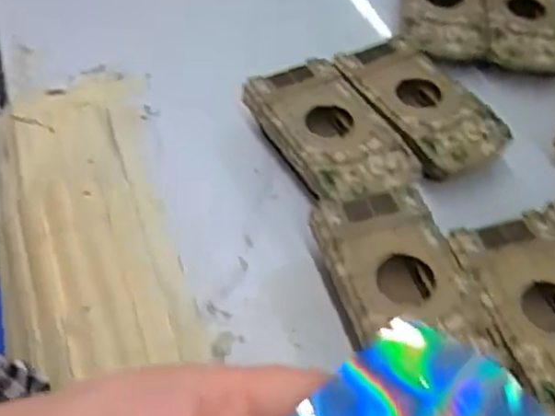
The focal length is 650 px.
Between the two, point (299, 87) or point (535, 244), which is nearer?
point (535, 244)

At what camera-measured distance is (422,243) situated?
27.1 centimetres

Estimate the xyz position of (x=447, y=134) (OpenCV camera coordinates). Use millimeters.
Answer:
(84, -36, 320)

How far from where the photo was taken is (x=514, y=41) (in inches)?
14.50

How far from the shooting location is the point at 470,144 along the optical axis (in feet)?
1.044

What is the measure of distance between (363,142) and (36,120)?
0.175 meters

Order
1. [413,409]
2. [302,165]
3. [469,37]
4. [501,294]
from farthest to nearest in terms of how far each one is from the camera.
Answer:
[469,37]
[302,165]
[501,294]
[413,409]

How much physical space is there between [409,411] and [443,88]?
0.207 metres

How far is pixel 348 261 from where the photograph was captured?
0.263 m

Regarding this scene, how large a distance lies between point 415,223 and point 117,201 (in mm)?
138

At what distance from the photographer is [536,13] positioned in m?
0.397

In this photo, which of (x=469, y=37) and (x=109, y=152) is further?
(x=469, y=37)

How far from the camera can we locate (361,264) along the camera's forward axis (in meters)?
0.262

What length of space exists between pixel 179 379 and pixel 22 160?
0.200 m

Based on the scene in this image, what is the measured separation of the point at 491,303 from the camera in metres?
0.253

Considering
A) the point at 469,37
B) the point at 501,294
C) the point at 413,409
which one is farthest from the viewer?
the point at 469,37

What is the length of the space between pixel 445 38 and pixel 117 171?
197 mm

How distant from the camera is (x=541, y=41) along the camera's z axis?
0.372 metres

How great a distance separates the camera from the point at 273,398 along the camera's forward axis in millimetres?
183

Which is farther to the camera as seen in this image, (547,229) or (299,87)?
(299,87)

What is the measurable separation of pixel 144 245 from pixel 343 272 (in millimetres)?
88

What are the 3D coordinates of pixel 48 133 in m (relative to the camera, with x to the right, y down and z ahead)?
(-0.120, -0.039, 0.346)

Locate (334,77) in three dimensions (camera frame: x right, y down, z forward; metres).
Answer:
(0.030, -0.069, 0.346)
